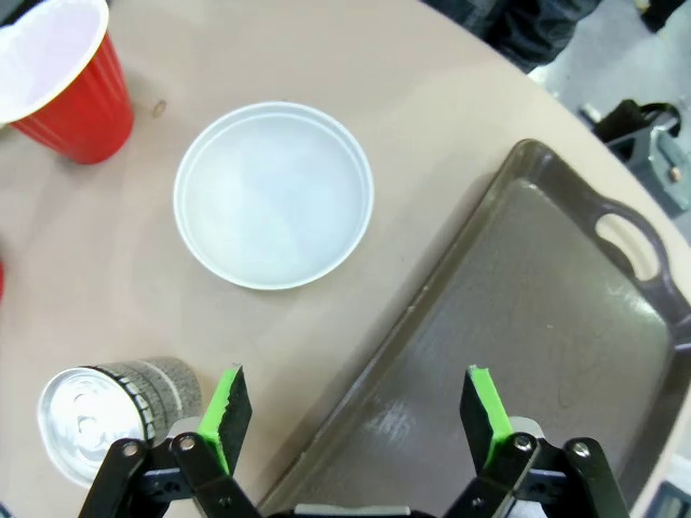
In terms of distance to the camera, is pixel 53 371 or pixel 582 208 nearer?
pixel 53 371

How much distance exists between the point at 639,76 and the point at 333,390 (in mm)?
1878

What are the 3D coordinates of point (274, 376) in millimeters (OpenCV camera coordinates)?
(-49, 70, 243)

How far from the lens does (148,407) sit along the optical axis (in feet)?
0.465

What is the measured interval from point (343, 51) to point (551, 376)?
0.306m

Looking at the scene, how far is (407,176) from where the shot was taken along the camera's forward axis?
0.910 feet

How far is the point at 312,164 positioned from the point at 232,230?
69mm

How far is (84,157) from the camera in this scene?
0.231 meters

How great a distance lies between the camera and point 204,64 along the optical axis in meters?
0.274

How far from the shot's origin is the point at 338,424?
0.237m

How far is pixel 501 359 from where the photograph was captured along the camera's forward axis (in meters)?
0.261

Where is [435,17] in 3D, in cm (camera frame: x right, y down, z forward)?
(8.0, -23.5, 31.1)

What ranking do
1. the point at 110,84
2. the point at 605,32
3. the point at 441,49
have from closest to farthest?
the point at 110,84
the point at 441,49
the point at 605,32

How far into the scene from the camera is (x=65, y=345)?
226 mm

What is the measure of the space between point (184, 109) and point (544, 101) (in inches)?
12.23

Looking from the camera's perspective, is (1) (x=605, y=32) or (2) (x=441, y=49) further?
(1) (x=605, y=32)

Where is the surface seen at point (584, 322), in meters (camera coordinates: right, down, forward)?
(0.188, 0.044, 0.275)

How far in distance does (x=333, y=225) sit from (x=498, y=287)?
12.6 centimetres

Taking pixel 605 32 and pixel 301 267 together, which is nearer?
pixel 301 267

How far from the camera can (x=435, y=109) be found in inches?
11.44

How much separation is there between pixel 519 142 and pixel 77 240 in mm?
338

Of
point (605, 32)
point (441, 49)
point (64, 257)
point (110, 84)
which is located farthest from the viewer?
point (605, 32)

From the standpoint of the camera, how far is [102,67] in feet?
0.564
